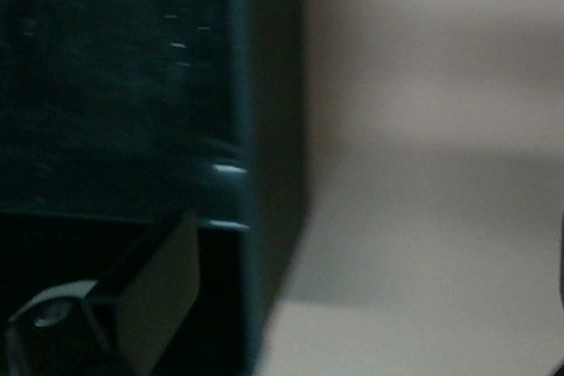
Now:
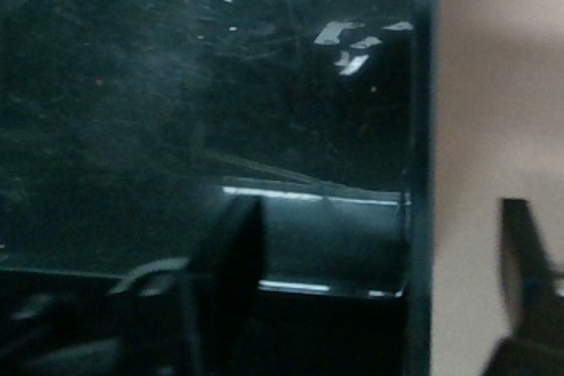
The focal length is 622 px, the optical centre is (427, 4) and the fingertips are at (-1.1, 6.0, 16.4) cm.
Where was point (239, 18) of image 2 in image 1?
[189, 57]
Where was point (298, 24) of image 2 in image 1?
[221, 61]
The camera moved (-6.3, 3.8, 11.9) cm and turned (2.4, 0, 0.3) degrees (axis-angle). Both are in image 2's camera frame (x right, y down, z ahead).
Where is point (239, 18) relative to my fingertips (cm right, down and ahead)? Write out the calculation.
Same point in image 1: (189, 57)
Lens distortion: small
Corrected for the turn = (189, 57) rotated by (-2.4, 0, -0.3) degrees = (188, 85)
Disparity in y = 85 - 18 = 67 px
Pixels from centre = 85 - 4 = 81 px
Depth = (focal length * move down - pixels from centre * move ahead) / disparity = (622 * 3.8 - 81 * 11.9) / 67 = (2363.6 - 963.9) / 67 = 1399.7 / 67 = 20.9 cm
Right of the camera = (x - centre x) * depth / focal length = (239 - 427) * 20.9 / 622 = -6.3 cm
Down from the camera = (y - centre y) * depth / focal length = (18 - 4) * 20.9 / 622 = 0.5 cm
Offset = (right, down, depth) - fingertips = (-6.3, 0.5, 20.9) - (-1.1, 6.0, 16.4) = (-5.2, -5.5, 4.5) cm
If I closed now, would that point be between the fingertips? no
